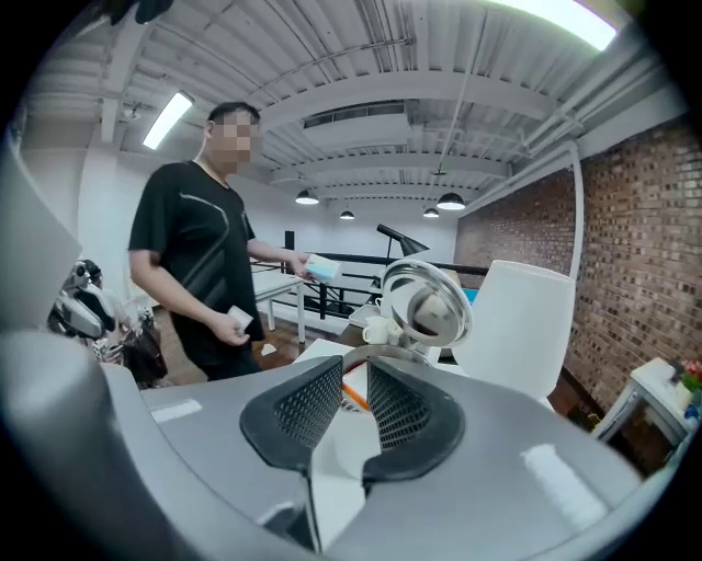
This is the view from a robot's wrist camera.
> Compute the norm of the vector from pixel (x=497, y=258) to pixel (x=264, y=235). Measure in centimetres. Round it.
582 cm
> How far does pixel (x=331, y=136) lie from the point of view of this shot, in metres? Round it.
Pixel (x=331, y=136) sits about 2.00 m away.
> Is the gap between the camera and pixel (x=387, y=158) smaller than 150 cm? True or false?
false
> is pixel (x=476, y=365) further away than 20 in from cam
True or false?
false
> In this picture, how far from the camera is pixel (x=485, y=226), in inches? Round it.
About 139 in.
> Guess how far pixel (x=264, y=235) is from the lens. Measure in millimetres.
About 4257 mm.
